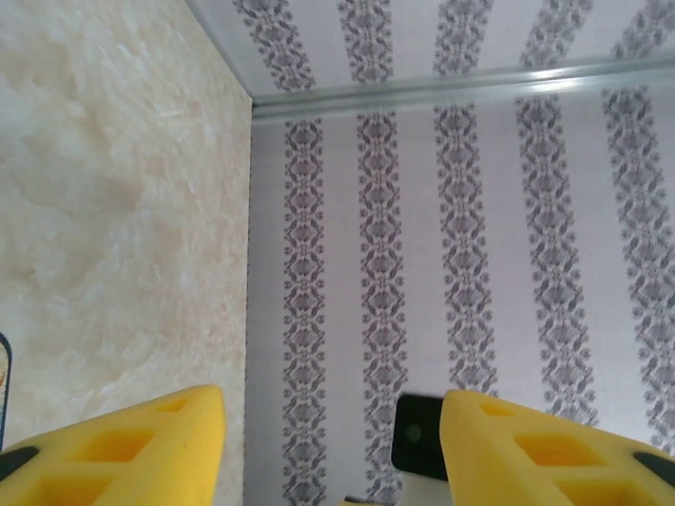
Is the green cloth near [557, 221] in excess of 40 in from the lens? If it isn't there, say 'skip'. skip
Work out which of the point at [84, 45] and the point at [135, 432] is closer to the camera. The point at [135, 432].
